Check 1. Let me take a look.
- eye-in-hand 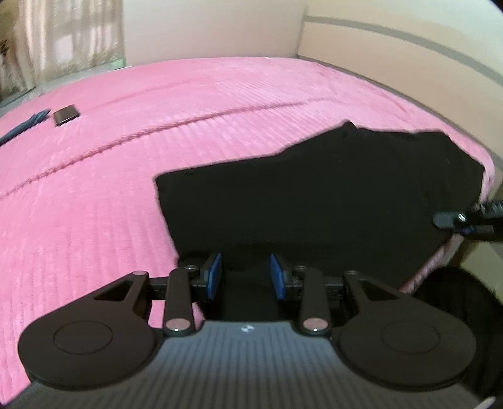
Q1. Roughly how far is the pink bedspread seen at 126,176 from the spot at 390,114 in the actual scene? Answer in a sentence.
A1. It's about 72.2 cm.

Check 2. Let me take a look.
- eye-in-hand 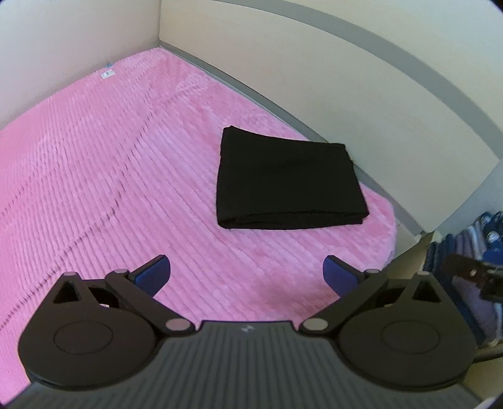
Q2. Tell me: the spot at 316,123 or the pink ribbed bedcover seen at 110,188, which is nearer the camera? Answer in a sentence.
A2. The pink ribbed bedcover seen at 110,188 is nearer the lens.

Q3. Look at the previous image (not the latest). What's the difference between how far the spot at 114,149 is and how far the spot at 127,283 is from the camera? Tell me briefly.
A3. Roughly 25.6 cm.

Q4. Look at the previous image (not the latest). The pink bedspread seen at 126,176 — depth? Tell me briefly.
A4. About 28.9 cm from the camera.

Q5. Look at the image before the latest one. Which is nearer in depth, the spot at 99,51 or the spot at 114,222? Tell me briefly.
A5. The spot at 114,222, I think.

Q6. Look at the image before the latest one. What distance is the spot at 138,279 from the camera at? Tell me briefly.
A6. 8.6 cm from the camera.

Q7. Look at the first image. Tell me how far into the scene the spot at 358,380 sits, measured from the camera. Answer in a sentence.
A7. It's 4.1 cm away.

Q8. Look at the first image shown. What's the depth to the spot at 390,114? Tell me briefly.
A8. Close to 58.0 cm.

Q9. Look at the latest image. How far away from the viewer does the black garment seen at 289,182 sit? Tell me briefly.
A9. Looks like 56.0 cm.

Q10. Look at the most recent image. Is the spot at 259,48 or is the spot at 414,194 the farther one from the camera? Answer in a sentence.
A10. The spot at 259,48 is farther.

